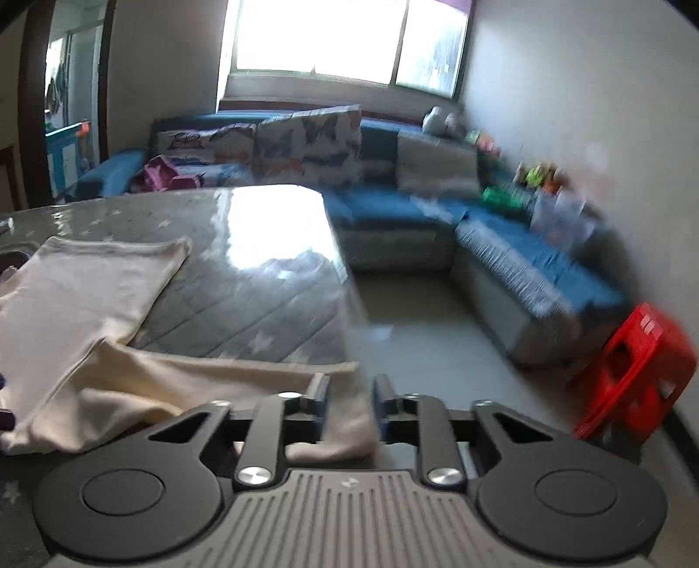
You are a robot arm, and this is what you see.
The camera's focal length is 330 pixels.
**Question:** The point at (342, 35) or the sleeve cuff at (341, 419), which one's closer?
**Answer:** the sleeve cuff at (341, 419)

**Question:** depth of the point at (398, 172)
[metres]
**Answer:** 1.94 meters

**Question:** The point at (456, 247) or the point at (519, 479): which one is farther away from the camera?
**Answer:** the point at (456, 247)

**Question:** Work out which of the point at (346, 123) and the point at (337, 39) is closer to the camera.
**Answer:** the point at (346, 123)

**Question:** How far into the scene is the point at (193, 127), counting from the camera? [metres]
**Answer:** 1.56 meters

